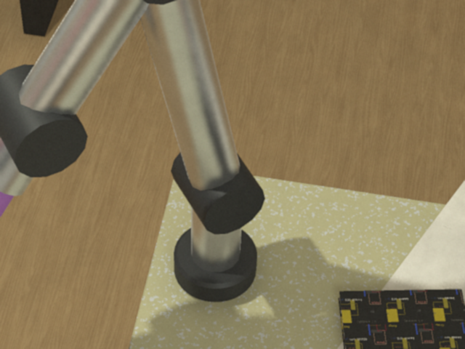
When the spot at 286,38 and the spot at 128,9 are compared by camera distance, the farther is the spot at 286,38.
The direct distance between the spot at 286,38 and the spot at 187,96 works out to 1.51 metres.
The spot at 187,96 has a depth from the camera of 1.28 metres.
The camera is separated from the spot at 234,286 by 1.53 metres.
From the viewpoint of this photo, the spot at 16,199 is 2.47 metres away.
